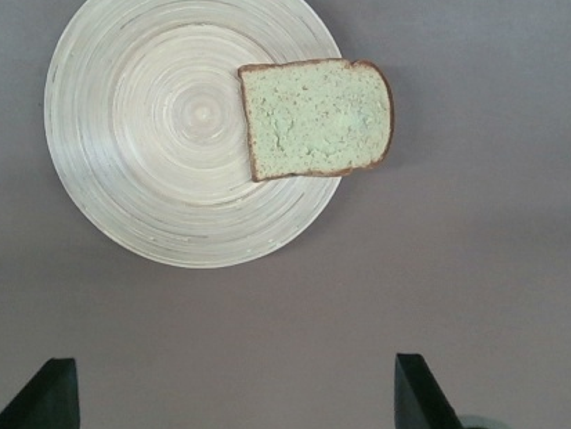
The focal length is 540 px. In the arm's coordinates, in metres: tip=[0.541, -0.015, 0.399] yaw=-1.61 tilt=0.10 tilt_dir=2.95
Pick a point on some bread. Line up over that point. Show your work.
Bread: at (318, 115)
Where the gripper would land: (267, 157)
Gap right in the picture ≈ 0.049 m
Gap up in the picture ≈ 0.042 m
Picture right, in the arm's axes = (cos(yaw), sin(yaw)) = (cos(-1.61), sin(-1.61)) = (-0.039, -0.999)
Picture up, in the arm's axes = (-sin(yaw), cos(yaw)) = (0.999, -0.039)
Move = gap right * picture right + gap up * picture up = 0.049 * (-0.039, -0.999) + 0.042 * (0.999, -0.039) = (0.040, -0.051) m
Target = tip + move = (0.541, -0.015) + (0.040, -0.051) = (0.581, -0.066) m
Length of the move = sqrt(0.040^2 + (-0.051)^2) = 0.065 m
Lined up before the move (within 0.02 m)? 0.065 >= 0.02, so no
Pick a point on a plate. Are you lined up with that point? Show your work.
Plate: at (144, 108)
Where the gripper would land: (267, 157)
Gap right in the picture ≈ -0.126 m
Gap up in the picture ≈ 0.049 m
Picture right, in the arm's axes = (cos(yaw), sin(yaw)) = (cos(-1.61), sin(-1.61)) = (-0.039, -0.999)
Picture up, in the arm's axes = (-sin(yaw), cos(yaw)) = (0.999, -0.039)
Move = gap right * picture right + gap up * picture up = -0.126 * (-0.039, -0.999) + 0.049 * (0.999, -0.039) = (0.054, 0.124) m
Target = tip + move = (0.541, -0.015) + (0.054, 0.124) = (0.595, 0.109) m
Length of the move = sqrt(0.054^2 + 0.124^2) = 0.135 m
Lined up (within 0.02 m)? 0.135 >= 0.02, so no
